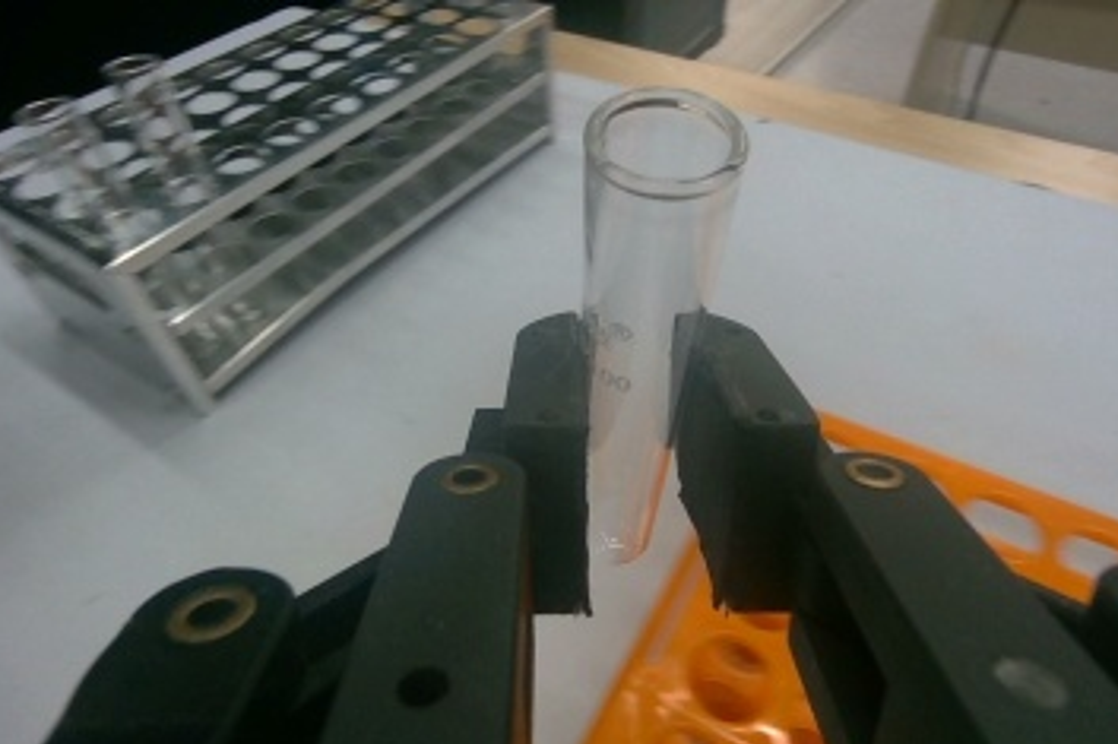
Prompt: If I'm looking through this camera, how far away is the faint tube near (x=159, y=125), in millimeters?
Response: about 224 mm

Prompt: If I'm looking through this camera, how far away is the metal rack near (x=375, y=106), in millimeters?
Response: about 276 mm

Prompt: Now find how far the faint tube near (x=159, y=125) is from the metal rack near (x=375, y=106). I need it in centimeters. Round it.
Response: about 8 cm

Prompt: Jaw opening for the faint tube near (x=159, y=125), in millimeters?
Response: about 17 mm

